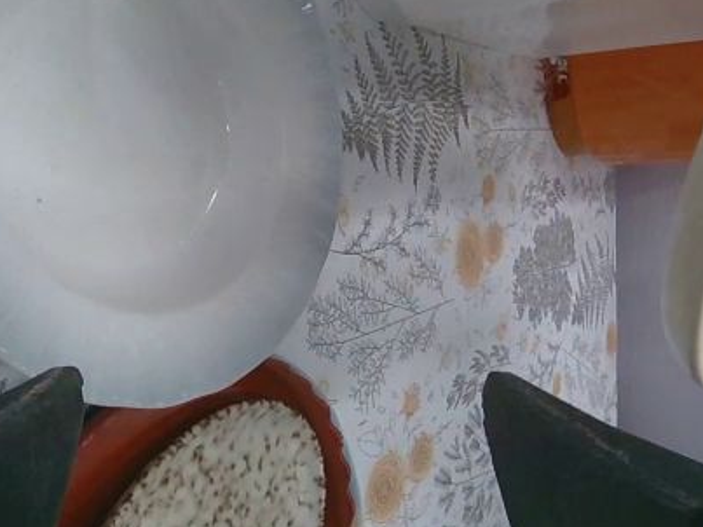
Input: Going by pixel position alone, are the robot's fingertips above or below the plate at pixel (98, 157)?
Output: below
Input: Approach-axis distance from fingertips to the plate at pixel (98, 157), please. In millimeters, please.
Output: 100 millimeters
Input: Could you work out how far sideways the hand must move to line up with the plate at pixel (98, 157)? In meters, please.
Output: 0.062 meters to the left
